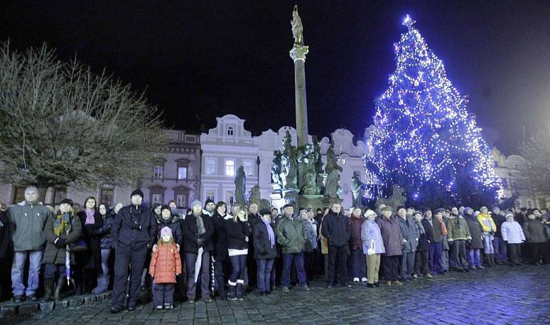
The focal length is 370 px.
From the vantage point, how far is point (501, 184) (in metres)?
24.5

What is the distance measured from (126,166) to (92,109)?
332 centimetres

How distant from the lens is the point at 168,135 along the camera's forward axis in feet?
123

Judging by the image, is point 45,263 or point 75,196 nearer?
point 45,263

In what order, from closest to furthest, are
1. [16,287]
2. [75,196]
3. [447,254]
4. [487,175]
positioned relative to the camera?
[16,287] < [447,254] < [487,175] < [75,196]

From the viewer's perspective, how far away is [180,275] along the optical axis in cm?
807

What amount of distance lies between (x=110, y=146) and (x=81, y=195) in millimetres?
18515

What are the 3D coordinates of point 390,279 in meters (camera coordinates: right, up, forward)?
(3.02, -3.06, 9.73)

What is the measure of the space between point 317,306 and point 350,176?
35.0 metres

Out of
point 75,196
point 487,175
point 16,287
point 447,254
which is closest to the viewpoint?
point 16,287

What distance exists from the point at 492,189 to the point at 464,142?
344 centimetres

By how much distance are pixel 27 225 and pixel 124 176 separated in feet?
41.8

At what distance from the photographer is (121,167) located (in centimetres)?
1878

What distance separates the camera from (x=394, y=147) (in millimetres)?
26609

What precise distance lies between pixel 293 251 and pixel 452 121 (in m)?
20.6

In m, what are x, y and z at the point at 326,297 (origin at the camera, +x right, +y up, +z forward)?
(1.14, -2.94, 8.11)

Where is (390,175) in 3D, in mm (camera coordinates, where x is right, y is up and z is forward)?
(8343, -916, 26688)

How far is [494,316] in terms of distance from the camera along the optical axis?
20.0ft

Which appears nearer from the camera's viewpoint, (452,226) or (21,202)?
(21,202)

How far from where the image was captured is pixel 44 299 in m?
7.32

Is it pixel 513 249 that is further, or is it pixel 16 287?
pixel 513 249

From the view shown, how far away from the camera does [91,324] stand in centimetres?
606

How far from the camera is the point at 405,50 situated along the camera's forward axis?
90.9 feet
